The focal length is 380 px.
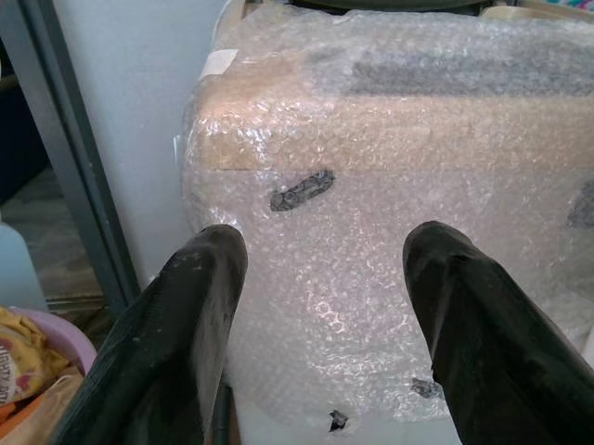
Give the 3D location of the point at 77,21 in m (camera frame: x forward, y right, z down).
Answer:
(0.677, -0.406, -0.360)

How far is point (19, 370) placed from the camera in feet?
1.118

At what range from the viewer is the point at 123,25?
2.269ft

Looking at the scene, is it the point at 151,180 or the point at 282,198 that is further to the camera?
the point at 151,180

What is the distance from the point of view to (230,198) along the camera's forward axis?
12.45 inches

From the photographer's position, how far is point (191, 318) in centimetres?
6.2

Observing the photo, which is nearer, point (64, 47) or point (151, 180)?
point (64, 47)

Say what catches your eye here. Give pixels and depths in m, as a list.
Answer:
- lilac basket (64, 338): 0.414 m

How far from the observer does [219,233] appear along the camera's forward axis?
9.2 centimetres

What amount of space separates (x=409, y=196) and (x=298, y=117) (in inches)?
4.30

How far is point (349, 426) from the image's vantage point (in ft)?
1.524

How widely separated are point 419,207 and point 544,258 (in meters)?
0.145

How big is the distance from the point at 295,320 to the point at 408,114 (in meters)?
0.210

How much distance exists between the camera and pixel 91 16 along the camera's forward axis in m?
0.675

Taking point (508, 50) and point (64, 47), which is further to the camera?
point (64, 47)

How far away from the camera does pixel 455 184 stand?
0.294m

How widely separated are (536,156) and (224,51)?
0.269 metres

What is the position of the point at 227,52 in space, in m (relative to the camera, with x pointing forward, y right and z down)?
(0.318, -0.062, -0.143)
